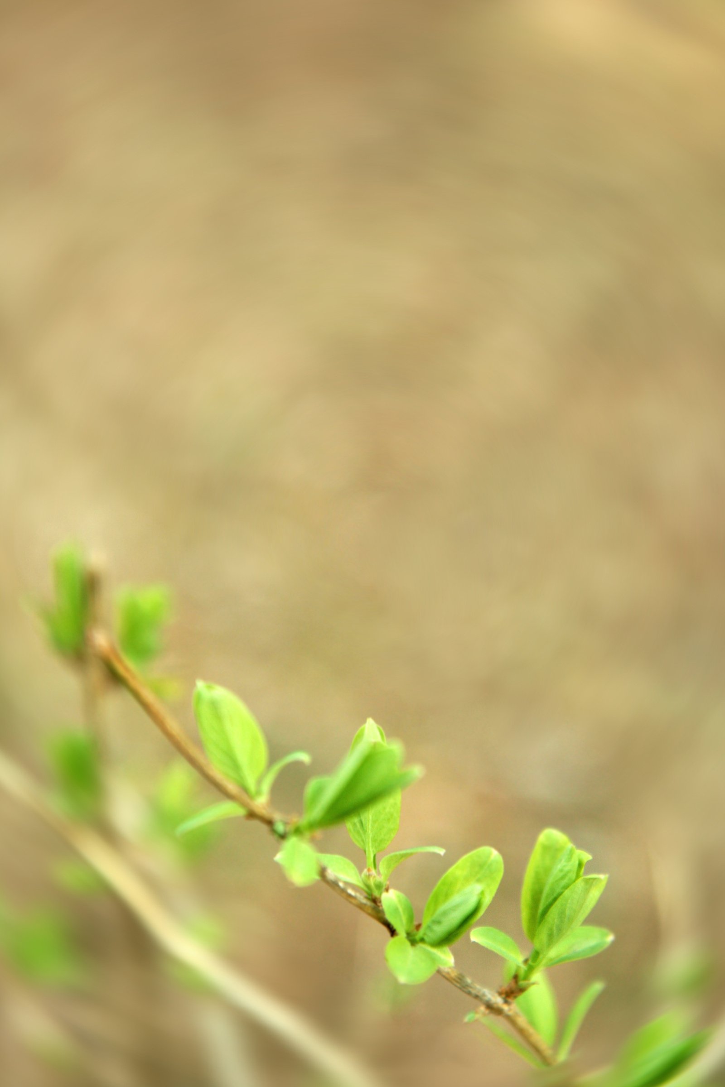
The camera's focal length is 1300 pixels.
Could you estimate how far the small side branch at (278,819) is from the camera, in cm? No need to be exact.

19 centimetres

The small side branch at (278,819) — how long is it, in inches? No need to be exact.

4 inches

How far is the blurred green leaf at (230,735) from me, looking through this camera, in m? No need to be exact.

0.20 metres

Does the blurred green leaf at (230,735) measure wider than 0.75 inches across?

nope

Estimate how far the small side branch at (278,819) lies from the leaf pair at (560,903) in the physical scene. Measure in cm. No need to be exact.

4 centimetres

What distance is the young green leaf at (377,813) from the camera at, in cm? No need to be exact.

20 centimetres

